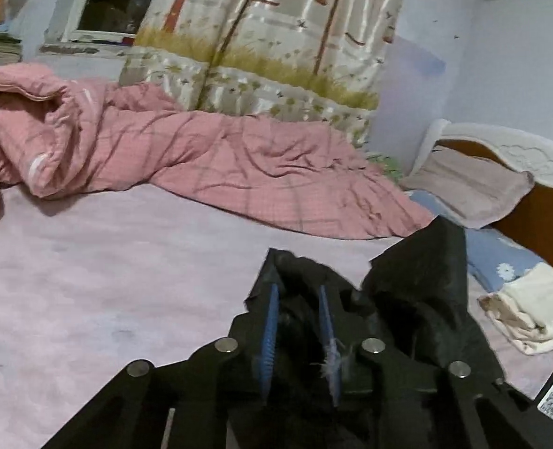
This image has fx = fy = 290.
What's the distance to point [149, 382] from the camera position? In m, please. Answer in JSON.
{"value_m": 0.066}
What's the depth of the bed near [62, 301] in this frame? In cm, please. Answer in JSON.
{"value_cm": 26.3}
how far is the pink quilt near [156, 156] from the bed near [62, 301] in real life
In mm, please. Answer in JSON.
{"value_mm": 413}
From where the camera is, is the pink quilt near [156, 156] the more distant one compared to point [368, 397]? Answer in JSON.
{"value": true}
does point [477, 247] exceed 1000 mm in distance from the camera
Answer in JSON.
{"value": false}
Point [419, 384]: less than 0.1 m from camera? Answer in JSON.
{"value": true}
